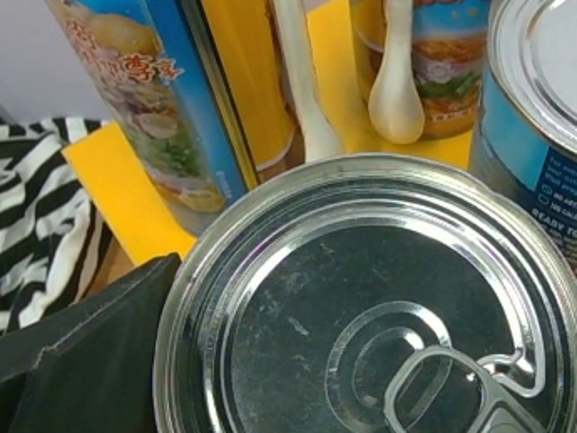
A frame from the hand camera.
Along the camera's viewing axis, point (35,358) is 4in out.
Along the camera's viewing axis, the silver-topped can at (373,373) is 5in out.
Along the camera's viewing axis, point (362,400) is 5in out.
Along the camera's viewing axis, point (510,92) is 6in out.
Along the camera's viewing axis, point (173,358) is 5in out.
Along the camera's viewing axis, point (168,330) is 5in out.
